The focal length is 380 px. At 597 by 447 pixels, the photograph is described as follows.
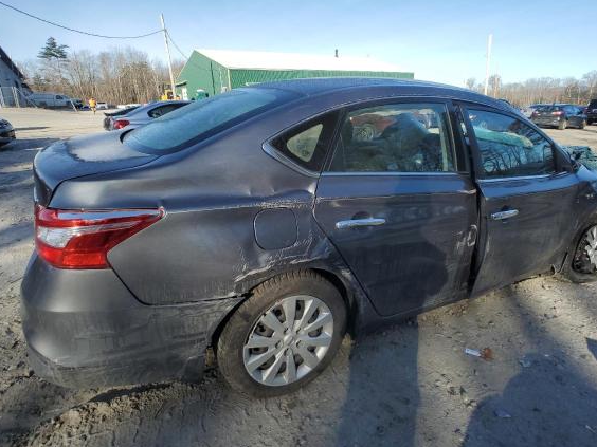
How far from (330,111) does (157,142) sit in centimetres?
95

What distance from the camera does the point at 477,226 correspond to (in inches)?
98.5

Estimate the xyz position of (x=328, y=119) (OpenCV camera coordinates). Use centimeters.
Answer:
(16, -56, 207)

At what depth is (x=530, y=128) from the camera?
9.67 feet

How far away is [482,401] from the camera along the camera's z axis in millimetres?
2197

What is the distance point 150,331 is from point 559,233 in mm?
3066

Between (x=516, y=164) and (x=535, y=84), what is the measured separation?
3670 inches

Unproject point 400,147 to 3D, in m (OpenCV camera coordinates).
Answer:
(0.63, -0.47, 2.36)

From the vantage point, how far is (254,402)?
2.17 meters

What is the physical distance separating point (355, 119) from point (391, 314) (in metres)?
1.21

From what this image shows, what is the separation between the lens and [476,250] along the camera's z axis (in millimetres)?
2556

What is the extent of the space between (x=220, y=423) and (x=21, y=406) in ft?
3.65

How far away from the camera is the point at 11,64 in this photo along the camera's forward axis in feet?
158

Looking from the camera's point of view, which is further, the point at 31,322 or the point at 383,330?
the point at 383,330

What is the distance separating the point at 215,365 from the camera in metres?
2.38

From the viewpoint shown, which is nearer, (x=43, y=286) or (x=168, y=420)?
(x=43, y=286)

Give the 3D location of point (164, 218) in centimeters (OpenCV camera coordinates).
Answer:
(-56, -2, 162)

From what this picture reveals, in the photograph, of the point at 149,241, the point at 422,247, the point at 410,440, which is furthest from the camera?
the point at 422,247

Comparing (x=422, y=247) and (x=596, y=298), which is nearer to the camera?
(x=422, y=247)

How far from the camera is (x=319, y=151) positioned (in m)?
2.04

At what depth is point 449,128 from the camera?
2481 millimetres

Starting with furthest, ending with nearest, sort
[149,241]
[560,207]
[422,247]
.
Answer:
1. [560,207]
2. [422,247]
3. [149,241]

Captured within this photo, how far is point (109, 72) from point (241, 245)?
80357 mm
